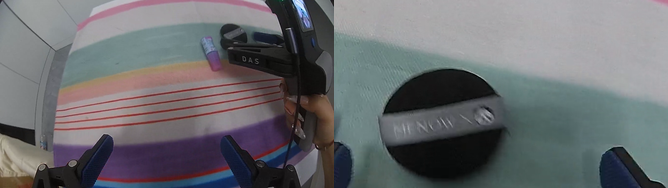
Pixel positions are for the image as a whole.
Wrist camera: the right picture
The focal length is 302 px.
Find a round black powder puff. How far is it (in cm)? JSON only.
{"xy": [441, 123], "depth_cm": 12.4}
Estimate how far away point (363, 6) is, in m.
0.17
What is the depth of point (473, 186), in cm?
12.5
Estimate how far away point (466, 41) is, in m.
0.16
